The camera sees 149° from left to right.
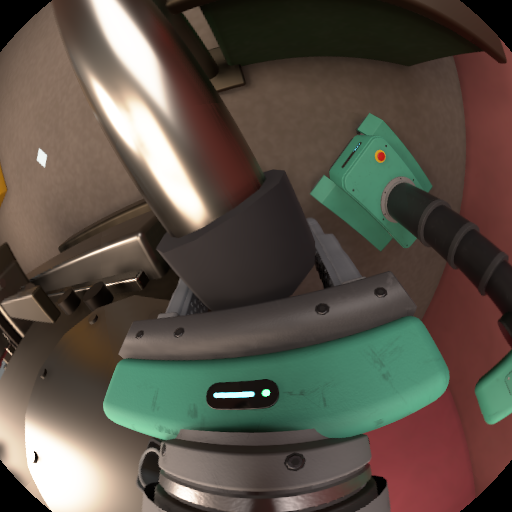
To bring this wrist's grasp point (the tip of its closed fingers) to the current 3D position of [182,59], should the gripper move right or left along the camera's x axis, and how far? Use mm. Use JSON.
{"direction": "left", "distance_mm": 28}

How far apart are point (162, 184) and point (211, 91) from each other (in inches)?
1.65

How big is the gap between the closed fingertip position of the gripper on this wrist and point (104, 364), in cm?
28.0

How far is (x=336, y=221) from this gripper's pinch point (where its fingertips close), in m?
0.902

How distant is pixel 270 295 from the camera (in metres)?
0.076

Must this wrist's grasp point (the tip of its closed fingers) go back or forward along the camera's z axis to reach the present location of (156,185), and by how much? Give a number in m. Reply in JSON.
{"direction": "back", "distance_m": 0.092}

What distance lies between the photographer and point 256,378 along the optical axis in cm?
4.4

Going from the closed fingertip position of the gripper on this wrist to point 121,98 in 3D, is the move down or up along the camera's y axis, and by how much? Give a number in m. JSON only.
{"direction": "up", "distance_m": 0.042}

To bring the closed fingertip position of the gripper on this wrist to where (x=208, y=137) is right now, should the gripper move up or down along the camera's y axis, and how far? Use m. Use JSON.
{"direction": "up", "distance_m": 0.029}

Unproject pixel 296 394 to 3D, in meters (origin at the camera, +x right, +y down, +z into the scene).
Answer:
(0.009, 0.032, 0.038)

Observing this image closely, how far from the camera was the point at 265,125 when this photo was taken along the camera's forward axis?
0.702 m

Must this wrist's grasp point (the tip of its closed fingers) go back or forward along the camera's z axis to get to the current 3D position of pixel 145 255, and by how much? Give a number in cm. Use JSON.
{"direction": "forward", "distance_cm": 29.2}

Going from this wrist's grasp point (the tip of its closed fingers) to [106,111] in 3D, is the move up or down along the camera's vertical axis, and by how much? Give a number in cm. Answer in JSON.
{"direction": "up", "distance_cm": 4.2}

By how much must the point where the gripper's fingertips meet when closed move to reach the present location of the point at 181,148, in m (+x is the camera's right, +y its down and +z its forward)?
(-0.026, -0.024, -0.098)

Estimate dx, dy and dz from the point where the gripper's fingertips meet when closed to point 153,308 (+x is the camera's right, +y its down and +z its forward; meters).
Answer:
(-0.167, 0.096, 0.129)

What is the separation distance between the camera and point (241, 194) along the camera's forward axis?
0.223 feet

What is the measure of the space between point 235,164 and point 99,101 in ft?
0.203

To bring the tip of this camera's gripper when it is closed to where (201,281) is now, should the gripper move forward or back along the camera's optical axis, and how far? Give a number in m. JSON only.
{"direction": "back", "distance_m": 0.079}

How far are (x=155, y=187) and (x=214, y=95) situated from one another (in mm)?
43

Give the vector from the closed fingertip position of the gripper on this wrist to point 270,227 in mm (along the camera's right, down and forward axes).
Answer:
(3, 1, -86)
